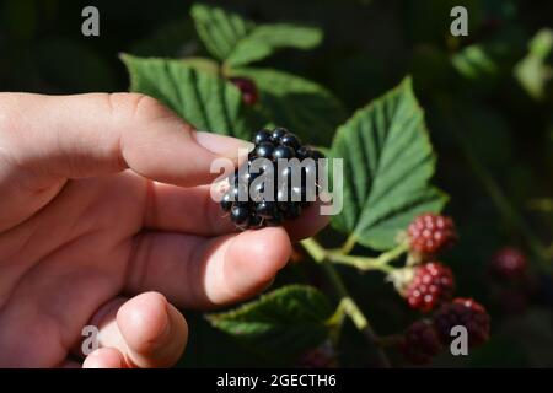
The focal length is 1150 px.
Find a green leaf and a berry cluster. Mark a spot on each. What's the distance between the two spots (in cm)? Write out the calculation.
Green leaf: at (385, 168), depth ≈ 34.7 cm
Berry cluster: at (436, 292), depth ≈ 31.7 cm
Offset in the image plane ≈ 3.7 cm
Depth offset = 34.7 − 31.7 = 3.0 cm
Total distance = √(offset in the image plane² + depth offset²) = √(3.7² + 3.0²) = 4.8 cm
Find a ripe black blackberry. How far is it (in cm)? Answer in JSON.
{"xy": [275, 181], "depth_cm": 29.0}
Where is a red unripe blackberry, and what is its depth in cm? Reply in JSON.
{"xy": [462, 318], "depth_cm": 31.4}
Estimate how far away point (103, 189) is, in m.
0.33
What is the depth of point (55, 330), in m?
0.32
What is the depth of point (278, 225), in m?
0.29
